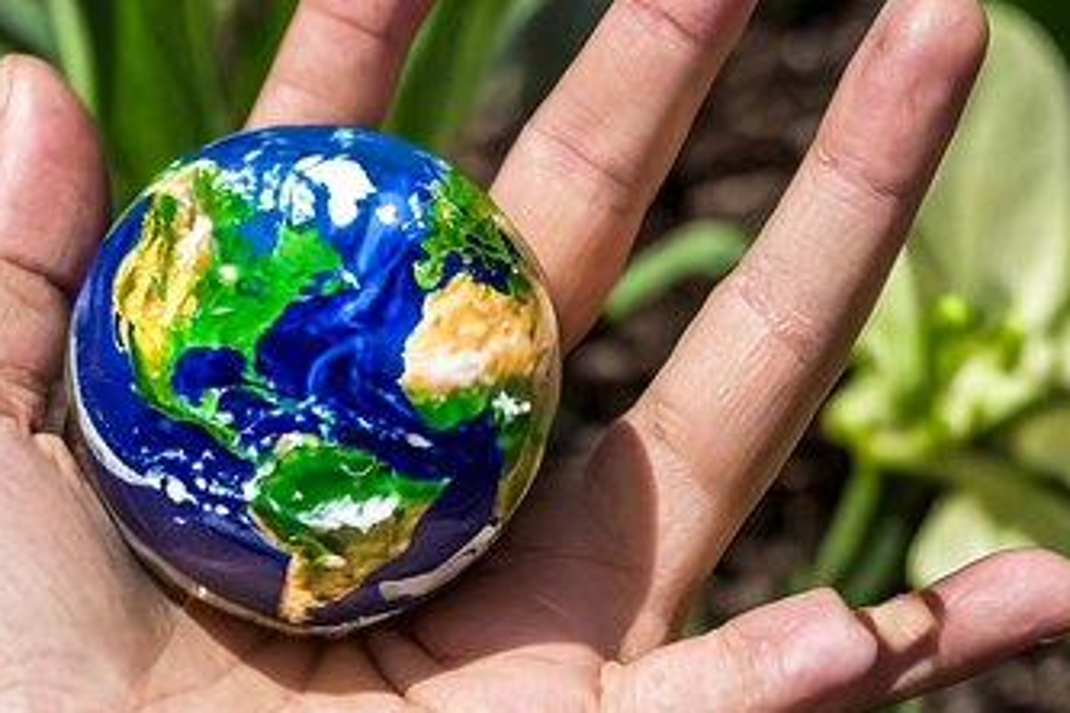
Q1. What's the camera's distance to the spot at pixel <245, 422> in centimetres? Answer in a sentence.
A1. The spot at pixel <245, 422> appears at a camera distance of 53.5 centimeters.

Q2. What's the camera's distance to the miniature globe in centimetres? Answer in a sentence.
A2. The miniature globe appears at a camera distance of 53.4 centimeters.

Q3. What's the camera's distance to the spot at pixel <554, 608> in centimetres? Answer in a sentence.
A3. The spot at pixel <554, 608> appears at a camera distance of 56.5 centimeters.

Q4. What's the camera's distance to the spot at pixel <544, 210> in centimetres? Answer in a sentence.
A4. The spot at pixel <544, 210> appears at a camera distance of 59.5 centimeters.

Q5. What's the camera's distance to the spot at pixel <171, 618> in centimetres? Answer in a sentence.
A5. The spot at pixel <171, 618> appears at a camera distance of 56.4 centimeters.

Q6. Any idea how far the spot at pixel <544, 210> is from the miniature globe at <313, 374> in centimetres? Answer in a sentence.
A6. The distance of the spot at pixel <544, 210> from the miniature globe at <313, 374> is about 7.3 centimeters.

